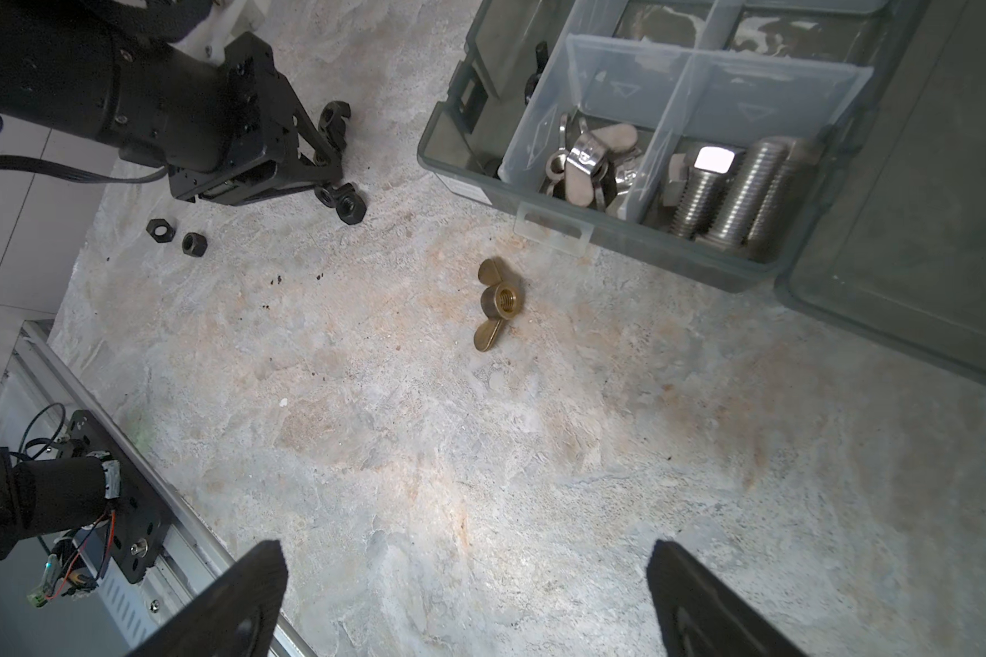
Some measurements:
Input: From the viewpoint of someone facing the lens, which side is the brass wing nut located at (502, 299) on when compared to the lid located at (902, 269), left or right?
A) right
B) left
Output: A) right
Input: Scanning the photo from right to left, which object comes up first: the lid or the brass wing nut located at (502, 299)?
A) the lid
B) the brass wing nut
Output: A) the lid
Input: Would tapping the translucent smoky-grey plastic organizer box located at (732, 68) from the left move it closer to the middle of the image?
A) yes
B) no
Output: B) no
